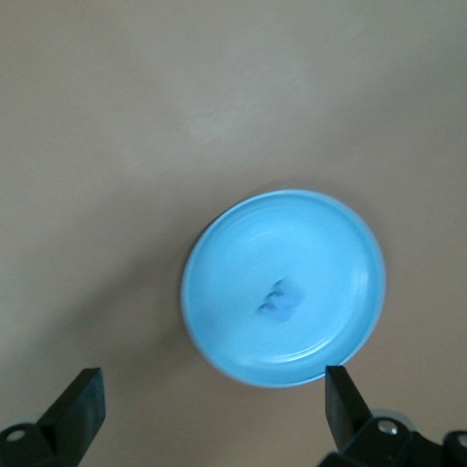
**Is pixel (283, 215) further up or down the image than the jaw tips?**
up

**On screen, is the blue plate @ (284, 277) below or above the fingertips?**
above

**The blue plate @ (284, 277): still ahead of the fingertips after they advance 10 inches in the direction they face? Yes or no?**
no

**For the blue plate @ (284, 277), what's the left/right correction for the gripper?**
right by 5.8 centimeters

